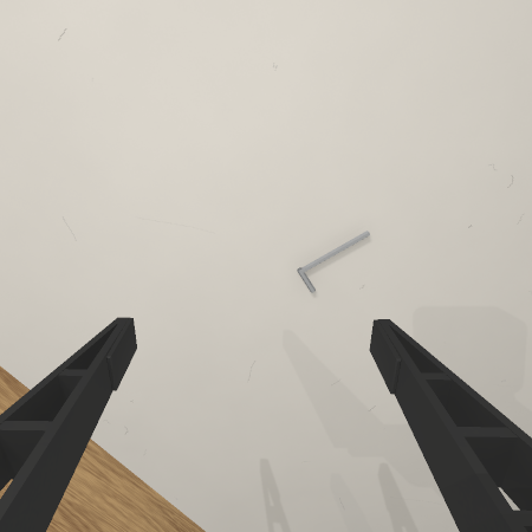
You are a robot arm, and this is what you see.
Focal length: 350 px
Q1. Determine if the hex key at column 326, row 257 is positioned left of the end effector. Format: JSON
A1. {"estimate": false}

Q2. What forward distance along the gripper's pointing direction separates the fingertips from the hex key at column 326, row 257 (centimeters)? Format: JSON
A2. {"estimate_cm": 8.8}

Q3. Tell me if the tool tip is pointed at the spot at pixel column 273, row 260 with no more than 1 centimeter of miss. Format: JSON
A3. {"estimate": false}

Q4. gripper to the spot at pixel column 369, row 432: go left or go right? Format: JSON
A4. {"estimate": "right"}

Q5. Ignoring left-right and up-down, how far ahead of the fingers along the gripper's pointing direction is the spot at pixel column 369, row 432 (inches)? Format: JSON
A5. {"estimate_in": 3.6}

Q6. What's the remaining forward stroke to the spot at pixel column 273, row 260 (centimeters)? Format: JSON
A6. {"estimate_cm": 9.0}

